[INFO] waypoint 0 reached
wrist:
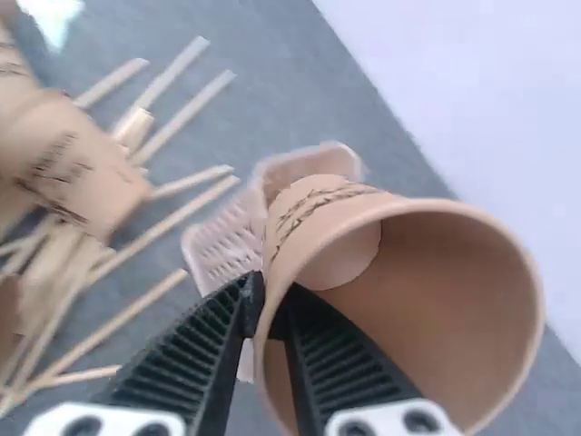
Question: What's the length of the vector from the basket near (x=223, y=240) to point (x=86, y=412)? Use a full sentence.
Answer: The 3D distance between the basket near (x=223, y=240) and point (x=86, y=412) comes to 7.9 inches.

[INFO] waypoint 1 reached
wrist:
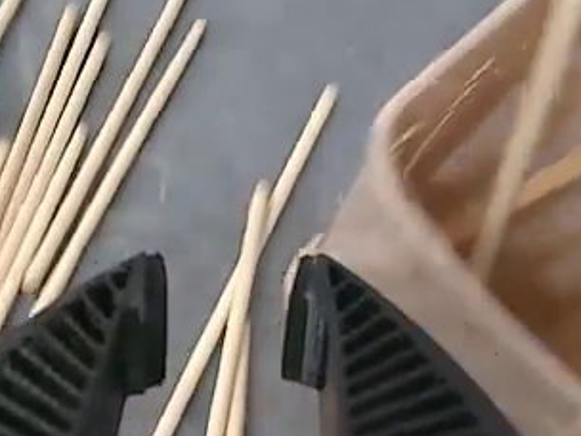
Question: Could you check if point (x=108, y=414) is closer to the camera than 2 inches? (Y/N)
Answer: N

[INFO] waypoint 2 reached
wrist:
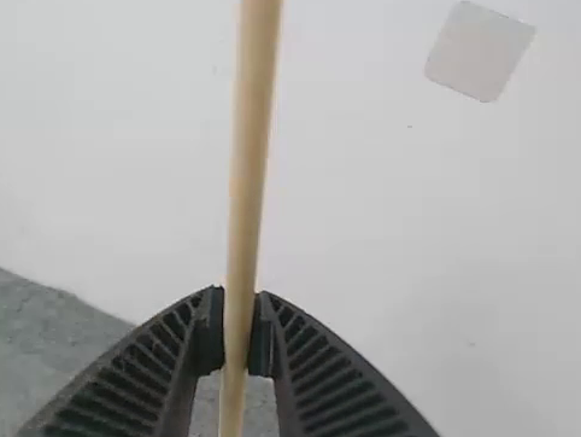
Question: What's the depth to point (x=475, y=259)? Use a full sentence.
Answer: As far as I can tell, point (x=475, y=259) is 18.9 inches from the camera.

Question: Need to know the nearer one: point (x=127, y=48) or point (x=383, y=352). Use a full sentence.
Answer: Of the two, point (x=127, y=48) and point (x=383, y=352), the one nearest the camera is point (x=127, y=48).

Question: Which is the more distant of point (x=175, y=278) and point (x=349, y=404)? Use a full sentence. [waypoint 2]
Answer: Looking at point (x=175, y=278) and point (x=349, y=404), the one further back is point (x=175, y=278).

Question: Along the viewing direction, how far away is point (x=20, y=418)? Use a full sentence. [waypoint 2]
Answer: Point (x=20, y=418) appears at a camera distance of 18.0 inches.

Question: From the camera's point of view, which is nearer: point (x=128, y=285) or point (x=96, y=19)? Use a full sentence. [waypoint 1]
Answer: Looking at point (x=128, y=285) and point (x=96, y=19), the camera sits closer to point (x=128, y=285).

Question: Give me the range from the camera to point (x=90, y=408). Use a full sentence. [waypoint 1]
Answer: The estimated depth of point (x=90, y=408) from the camera is 4.0 inches.

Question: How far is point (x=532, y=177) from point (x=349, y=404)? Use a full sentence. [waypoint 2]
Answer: Point (x=349, y=404) lies at a distance from point (x=532, y=177) of about 15.7 inches.

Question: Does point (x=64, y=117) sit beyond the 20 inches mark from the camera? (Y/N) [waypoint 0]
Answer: N

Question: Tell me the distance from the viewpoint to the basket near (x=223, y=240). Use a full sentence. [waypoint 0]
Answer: The camera sees the basket near (x=223, y=240) at a depth of 10.7 inches.

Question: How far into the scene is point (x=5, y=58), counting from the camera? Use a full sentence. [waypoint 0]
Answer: The camera's distance to point (x=5, y=58) comes out to 10.9 inches.

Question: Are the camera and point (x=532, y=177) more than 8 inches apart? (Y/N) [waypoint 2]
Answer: Y

